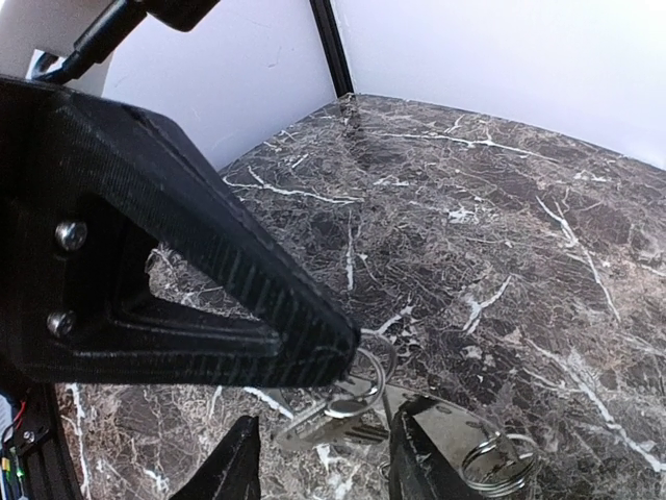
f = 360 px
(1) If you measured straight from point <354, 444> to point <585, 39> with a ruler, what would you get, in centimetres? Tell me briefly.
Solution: As the crow flies, point <354, 444> to point <585, 39> is 53.6 cm.
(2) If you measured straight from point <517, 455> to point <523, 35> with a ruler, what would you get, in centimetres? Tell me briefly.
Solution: As the crow flies, point <517, 455> to point <523, 35> is 51.6 cm.
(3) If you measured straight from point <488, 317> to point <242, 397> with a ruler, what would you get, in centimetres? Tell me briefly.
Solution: As the crow flies, point <488, 317> to point <242, 397> is 20.7 cm.
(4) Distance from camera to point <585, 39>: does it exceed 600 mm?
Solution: No
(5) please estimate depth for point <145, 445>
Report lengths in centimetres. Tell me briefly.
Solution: The depth of point <145, 445> is 24.8 cm.
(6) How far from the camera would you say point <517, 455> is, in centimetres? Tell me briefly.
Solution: The estimated depth of point <517, 455> from the camera is 15.8 cm.
